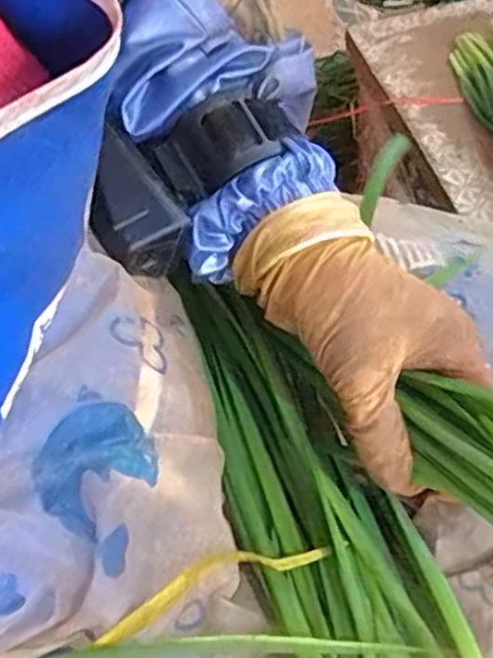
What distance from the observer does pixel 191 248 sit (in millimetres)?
299

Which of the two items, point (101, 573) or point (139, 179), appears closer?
point (101, 573)

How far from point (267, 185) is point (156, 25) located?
8.9 cm

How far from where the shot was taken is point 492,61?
76.5cm

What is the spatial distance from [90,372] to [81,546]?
0.059 m

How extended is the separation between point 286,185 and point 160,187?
0.175ft

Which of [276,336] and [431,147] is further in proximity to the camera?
[431,147]

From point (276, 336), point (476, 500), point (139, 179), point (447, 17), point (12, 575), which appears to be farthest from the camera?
point (447, 17)

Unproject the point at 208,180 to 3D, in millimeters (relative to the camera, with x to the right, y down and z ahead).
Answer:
(-16, -64, 303)

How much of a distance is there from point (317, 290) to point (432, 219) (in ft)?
0.674

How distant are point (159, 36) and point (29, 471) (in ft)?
0.625

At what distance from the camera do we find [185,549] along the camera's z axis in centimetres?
25.8

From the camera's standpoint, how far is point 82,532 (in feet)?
0.794

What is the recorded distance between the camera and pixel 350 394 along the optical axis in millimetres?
278

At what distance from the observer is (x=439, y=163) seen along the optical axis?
700 millimetres

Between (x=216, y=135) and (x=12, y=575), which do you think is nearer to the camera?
(x=12, y=575)

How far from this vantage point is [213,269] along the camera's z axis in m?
0.313

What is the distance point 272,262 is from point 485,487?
0.404 ft

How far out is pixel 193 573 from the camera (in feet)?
0.778

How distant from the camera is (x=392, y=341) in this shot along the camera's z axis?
0.907 ft

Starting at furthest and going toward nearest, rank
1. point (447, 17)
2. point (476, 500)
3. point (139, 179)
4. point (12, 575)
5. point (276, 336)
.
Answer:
point (447, 17), point (276, 336), point (139, 179), point (476, 500), point (12, 575)

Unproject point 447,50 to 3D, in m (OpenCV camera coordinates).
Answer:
(0.242, -0.335, 0.813)

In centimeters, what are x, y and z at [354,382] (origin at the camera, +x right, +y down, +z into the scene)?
(4.3, 2.1, 27.5)
